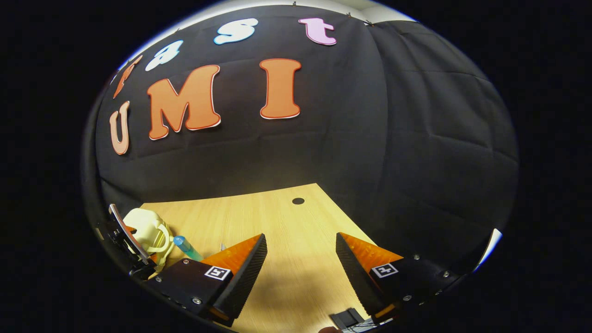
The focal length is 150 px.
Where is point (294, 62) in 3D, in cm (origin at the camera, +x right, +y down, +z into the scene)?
(-0.8, -51.4, 47.0)

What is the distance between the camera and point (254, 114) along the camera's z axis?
1.780 ft

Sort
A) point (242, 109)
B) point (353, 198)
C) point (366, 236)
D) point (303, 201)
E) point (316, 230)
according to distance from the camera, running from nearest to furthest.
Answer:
point (366, 236) < point (316, 230) < point (242, 109) < point (303, 201) < point (353, 198)

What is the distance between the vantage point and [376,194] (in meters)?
0.691

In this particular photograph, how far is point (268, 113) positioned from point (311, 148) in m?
0.268

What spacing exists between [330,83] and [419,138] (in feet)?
1.568

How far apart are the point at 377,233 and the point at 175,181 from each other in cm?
115.5

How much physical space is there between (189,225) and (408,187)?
38.19 inches

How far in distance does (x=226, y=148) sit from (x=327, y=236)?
541mm

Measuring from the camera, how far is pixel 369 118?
602 millimetres

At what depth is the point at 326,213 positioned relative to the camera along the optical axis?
53.7 centimetres

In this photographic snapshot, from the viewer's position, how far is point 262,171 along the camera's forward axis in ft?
2.217

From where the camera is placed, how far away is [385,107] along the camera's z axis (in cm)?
52.5

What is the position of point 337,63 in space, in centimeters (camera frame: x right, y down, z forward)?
(19.2, -57.6, 50.9)

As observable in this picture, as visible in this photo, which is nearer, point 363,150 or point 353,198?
point 363,150

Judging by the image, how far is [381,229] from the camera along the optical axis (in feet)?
2.278

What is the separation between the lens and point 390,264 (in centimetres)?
6.5

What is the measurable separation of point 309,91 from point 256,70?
0.247 m

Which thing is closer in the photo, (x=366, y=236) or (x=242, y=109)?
(x=366, y=236)

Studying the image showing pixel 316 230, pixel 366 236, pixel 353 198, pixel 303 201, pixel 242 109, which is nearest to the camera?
pixel 366 236

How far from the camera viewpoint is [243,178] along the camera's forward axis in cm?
66.6

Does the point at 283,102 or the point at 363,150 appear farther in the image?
the point at 363,150

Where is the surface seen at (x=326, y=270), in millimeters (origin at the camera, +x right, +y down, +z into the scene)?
(75, 286, 290)
